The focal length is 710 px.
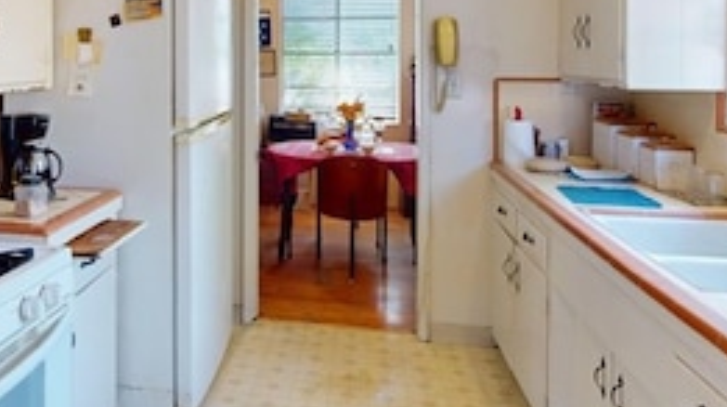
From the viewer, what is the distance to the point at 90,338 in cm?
226

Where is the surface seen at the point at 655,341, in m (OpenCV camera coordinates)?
(0.60, 0.29, 1.74)

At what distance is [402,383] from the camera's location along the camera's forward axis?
10.5 ft

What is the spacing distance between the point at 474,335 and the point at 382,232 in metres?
1.61

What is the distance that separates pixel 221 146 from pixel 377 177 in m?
1.78

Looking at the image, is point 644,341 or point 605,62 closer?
point 644,341

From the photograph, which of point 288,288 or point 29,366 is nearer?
point 29,366

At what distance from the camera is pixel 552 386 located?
8.47ft

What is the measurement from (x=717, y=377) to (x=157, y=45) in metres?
1.87

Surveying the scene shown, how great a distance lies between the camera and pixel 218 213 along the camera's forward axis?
2.99 meters

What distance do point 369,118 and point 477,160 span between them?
3505mm

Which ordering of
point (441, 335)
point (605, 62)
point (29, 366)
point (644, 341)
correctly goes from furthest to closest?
point (441, 335) → point (605, 62) → point (644, 341) → point (29, 366)

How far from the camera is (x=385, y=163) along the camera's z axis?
467 cm

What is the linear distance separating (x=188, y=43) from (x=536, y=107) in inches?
72.5

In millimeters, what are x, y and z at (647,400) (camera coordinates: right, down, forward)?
(612, 439, 1833)

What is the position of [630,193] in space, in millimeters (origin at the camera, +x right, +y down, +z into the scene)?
(909, -47, 2820)

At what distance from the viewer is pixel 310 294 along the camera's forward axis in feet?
14.3

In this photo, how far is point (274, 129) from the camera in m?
6.76

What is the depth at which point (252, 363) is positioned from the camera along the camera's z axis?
3256 mm

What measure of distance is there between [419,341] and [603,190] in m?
1.28

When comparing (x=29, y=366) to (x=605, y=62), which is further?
(x=605, y=62)

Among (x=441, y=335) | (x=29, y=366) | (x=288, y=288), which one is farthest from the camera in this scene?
(x=288, y=288)

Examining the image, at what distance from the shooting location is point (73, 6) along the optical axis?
242 cm
